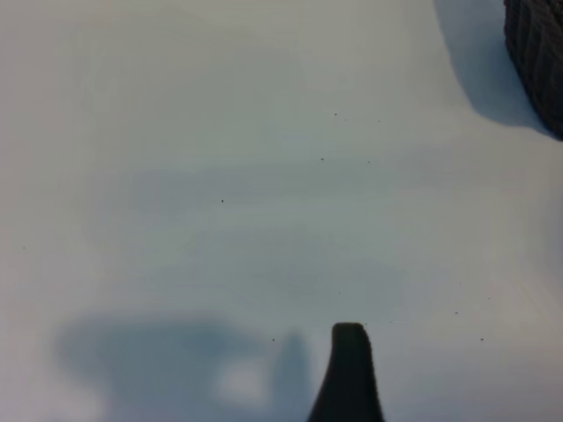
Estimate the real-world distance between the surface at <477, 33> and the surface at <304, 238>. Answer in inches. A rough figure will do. Somewhere around 12 in.
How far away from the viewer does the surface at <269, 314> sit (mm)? I'd estimate 352 mm.
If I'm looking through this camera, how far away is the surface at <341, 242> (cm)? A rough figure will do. It's roughly 38 cm from the lens.
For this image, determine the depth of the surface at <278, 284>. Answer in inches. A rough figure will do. Close to 14 in.
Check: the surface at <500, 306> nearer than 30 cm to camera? No.
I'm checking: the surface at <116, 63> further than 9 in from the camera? Yes.
